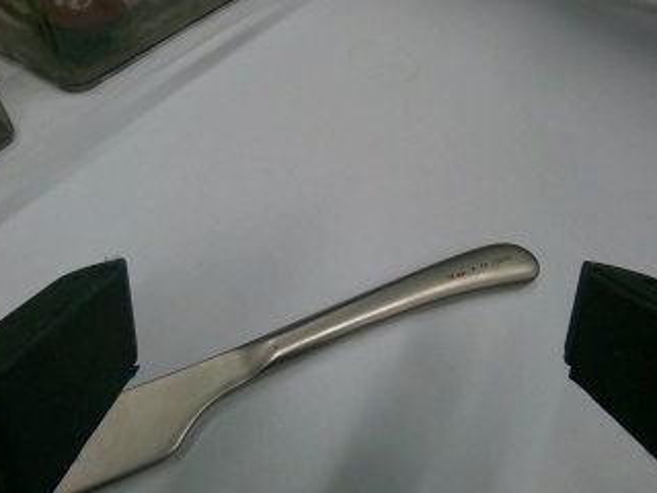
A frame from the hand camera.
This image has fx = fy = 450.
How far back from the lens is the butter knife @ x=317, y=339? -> Roughly 13.9 cm from the viewpoint.
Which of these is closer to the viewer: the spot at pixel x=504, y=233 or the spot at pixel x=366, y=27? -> That's the spot at pixel x=504, y=233.
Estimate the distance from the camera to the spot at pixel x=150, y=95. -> That's 20.3 cm.
